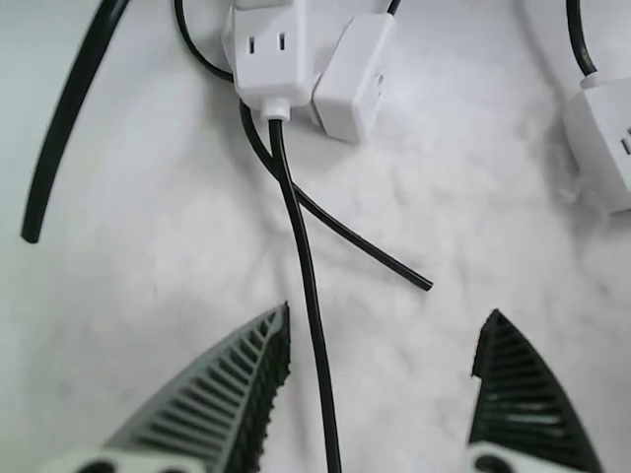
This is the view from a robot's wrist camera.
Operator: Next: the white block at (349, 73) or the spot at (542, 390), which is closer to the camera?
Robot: The spot at (542, 390).
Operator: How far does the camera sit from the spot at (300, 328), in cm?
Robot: 17.2 cm.
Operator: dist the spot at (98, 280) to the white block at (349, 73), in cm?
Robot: 12.7 cm.
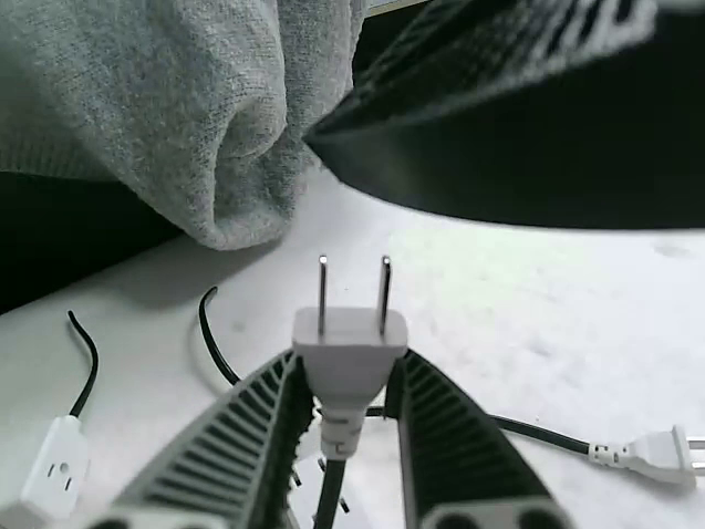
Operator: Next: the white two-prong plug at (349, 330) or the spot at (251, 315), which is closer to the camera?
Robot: The white two-prong plug at (349, 330).
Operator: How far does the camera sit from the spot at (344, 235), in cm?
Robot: 38.4 cm.
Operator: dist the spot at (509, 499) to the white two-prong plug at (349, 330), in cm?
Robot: 5.3 cm.
